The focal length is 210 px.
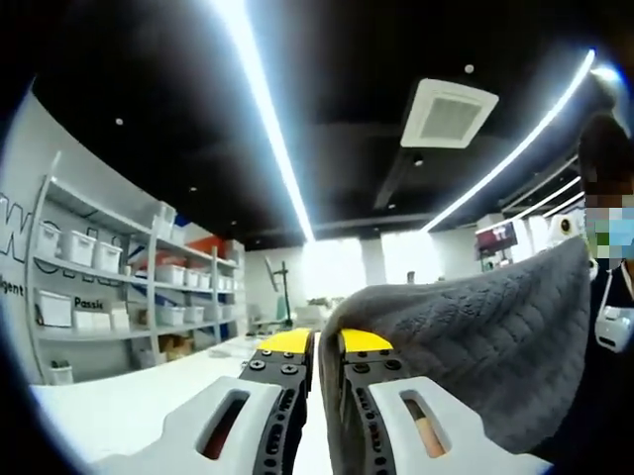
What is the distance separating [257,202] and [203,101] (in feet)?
7.126

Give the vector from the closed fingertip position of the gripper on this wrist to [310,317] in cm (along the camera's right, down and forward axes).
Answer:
(-13.8, 109.0, 270.1)

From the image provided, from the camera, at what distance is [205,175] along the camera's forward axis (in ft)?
8.417

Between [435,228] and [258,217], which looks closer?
[258,217]

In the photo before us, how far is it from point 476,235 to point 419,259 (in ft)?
11.712

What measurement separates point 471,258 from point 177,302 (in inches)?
310.22

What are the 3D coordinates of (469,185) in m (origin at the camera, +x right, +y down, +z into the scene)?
(3.045, -1.048, 3.432)

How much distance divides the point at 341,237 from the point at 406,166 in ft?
11.246

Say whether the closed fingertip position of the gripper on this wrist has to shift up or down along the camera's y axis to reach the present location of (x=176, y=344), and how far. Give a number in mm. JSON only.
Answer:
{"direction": "down", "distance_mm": 1276}

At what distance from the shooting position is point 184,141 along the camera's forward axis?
1.873 meters

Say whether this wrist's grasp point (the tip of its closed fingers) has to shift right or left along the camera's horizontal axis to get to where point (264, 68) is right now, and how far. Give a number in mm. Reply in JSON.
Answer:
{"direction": "left", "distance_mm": 469}

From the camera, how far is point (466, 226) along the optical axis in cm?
603.0

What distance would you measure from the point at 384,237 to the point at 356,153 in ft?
12.918

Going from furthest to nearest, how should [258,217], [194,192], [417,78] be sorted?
[258,217] → [194,192] → [417,78]

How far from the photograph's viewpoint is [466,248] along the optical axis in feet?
18.882

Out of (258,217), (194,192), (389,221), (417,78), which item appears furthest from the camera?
(389,221)

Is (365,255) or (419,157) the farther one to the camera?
(365,255)

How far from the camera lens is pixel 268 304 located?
17.161ft

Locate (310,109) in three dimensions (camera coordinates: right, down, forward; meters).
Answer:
(-0.099, -1.273, 1.826)

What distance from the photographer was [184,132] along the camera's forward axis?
1.755m

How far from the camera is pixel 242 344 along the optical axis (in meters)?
1.278

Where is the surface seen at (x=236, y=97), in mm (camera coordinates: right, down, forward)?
(-798, -1319, 1554)

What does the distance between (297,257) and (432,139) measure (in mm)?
4826

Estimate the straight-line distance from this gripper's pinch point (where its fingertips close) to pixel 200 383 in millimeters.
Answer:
845

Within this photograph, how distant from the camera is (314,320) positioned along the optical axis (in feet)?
8.988

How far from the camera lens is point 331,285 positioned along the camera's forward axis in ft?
18.635

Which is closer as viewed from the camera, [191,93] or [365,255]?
[191,93]
